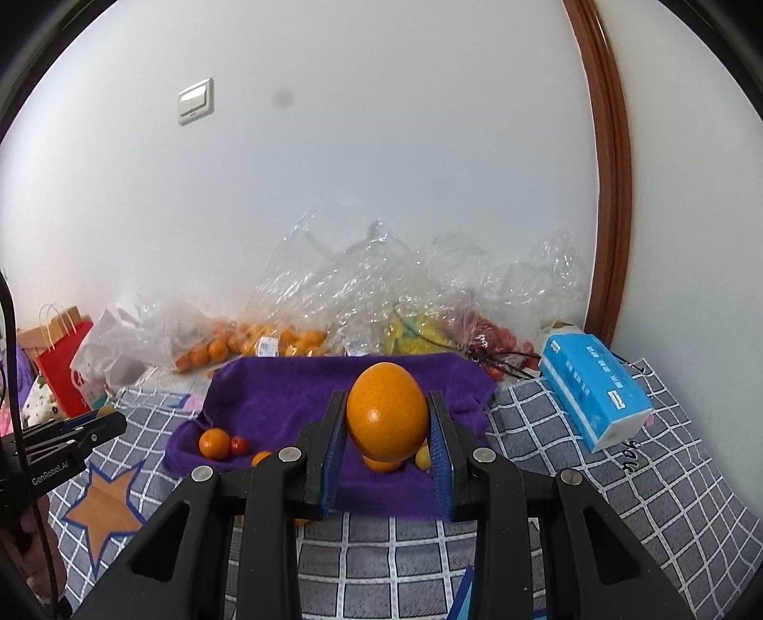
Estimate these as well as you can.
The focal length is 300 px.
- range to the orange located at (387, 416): 9.7 cm
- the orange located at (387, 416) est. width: 3.0 cm
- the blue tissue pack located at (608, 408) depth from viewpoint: 23.2 cm
